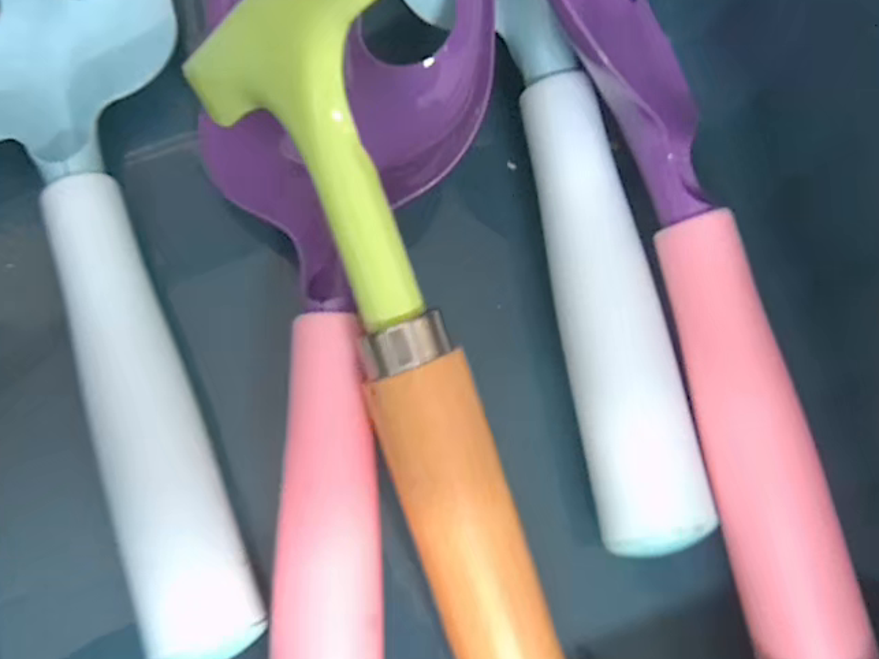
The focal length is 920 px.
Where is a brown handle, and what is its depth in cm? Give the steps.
Position in the image: (431, 424)
Endpoints: (427, 574), (525, 541)
Size in the image = √((525 − 427)² + (574 − 541)²) = 103 px
Real size ≈ 2.0 cm
Distance from the camera = focal length × real size / size in the image = 920 × 2.0 / 103 = 17.9 cm
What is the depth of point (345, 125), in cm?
17.2
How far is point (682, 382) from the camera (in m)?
0.209
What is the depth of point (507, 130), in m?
0.220
